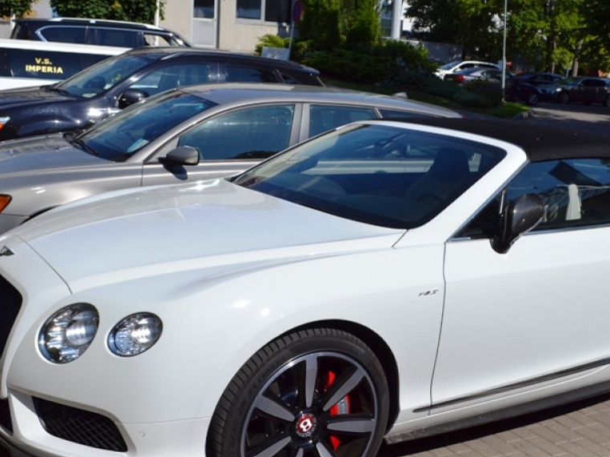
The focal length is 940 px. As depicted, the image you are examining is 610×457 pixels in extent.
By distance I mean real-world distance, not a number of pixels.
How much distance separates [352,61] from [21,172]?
70.5 feet

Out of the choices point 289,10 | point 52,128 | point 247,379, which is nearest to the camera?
point 247,379

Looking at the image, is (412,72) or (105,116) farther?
(412,72)

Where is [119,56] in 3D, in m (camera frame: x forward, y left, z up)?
(11.31, 2.20, 2.04)

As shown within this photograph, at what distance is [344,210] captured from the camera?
4527 millimetres

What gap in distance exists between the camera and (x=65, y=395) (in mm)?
3614

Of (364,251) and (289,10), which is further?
(289,10)

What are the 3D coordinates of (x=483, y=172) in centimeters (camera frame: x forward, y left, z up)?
(457, -87, 27)

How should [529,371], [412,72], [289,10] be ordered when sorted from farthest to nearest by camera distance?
[289,10] → [412,72] → [529,371]

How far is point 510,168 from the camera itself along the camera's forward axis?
4.58 metres

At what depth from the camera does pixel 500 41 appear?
2464 inches

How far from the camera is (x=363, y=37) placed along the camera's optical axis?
104 ft

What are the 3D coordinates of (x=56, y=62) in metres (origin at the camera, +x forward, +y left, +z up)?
(13.70, 3.56, 2.38)

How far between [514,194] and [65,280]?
214 cm

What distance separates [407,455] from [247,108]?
11.2 ft

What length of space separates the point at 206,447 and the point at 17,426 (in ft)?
2.46

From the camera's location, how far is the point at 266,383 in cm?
369

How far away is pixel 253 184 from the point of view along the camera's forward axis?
5210mm

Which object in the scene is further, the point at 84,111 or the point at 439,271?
the point at 84,111

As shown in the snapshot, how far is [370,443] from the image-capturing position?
13.3 ft

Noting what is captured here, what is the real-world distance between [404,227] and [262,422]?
1.11m

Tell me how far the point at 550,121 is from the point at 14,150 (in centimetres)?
2304

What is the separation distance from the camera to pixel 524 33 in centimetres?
5941
